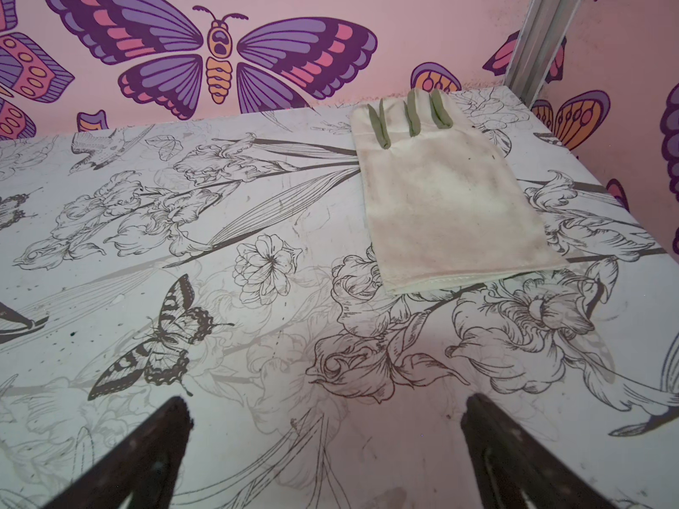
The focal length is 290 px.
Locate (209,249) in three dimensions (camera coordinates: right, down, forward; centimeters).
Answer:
(-11.2, -0.4, 24.0)

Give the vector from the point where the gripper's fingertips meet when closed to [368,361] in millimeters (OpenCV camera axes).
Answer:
(22, 13, 85)

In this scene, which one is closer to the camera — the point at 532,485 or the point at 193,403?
the point at 532,485

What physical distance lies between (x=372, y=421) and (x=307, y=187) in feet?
0.649

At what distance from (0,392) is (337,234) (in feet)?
0.817

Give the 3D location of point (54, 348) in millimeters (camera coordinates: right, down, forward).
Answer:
(-200, 61, 192)

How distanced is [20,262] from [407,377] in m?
0.338

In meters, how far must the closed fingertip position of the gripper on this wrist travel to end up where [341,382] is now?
0.081

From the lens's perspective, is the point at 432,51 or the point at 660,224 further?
the point at 432,51

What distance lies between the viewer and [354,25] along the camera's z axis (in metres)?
0.351

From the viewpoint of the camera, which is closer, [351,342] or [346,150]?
[351,342]

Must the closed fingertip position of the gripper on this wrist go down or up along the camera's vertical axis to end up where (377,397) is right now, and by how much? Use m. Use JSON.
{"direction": "down", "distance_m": 0.028}

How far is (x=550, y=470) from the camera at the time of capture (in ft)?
0.221

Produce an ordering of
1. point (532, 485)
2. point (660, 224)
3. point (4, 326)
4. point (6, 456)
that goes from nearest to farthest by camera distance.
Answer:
point (532, 485) < point (6, 456) < point (4, 326) < point (660, 224)

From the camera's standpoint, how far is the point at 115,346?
192 millimetres

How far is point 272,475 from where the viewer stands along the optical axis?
0.485 ft

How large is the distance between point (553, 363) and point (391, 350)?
3.72 inches

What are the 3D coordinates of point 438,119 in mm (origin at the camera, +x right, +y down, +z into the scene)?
(108, -138, 317)

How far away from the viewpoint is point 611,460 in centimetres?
14.8

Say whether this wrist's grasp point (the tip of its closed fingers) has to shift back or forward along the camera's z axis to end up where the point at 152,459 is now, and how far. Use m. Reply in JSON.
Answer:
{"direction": "back", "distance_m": 0.020}

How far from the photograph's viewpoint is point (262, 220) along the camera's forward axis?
0.258 m

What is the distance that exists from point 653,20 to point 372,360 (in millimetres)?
366

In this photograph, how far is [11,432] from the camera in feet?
0.531

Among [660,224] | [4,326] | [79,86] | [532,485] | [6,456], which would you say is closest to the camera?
[532,485]

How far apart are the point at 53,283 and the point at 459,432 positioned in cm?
31.6

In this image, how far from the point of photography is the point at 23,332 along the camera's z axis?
0.200 metres

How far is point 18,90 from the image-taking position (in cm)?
36.2
